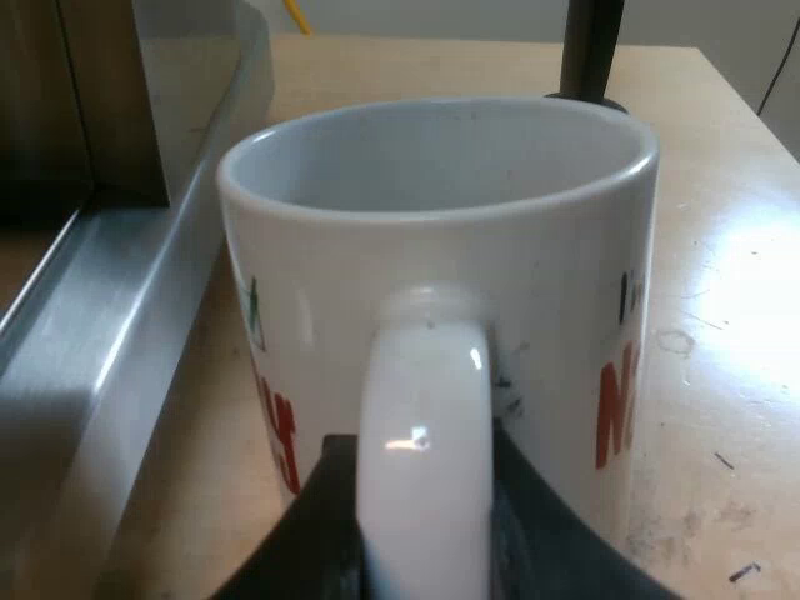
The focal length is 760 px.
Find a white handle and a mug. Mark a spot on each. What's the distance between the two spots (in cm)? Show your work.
White handle: pixel (423, 425), depth: about 9.2 cm
Mug: pixel (439, 238), depth: about 11.7 cm
Difference across the image: about 2.5 cm
Depth difference = 11.7 - 9.2 = 2.5 cm
Distance = sqrt(difference across the image^2 + depth difference^2) = sqrt(2.5^2 + 2.5^2) = 3.5 cm
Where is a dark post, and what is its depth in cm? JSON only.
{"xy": [588, 50], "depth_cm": 37.2}
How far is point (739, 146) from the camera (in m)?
0.380
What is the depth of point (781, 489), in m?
0.210
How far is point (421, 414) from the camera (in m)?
0.093
